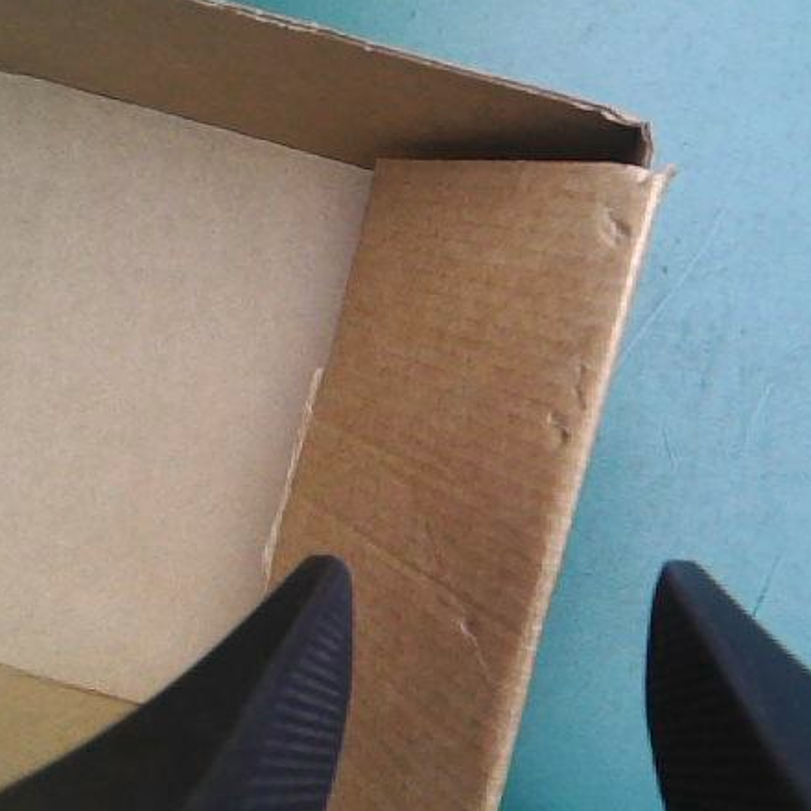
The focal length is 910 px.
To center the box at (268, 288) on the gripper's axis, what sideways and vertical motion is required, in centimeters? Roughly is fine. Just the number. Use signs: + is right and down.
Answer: (-7, 0)
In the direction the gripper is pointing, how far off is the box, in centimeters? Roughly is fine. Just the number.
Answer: 17
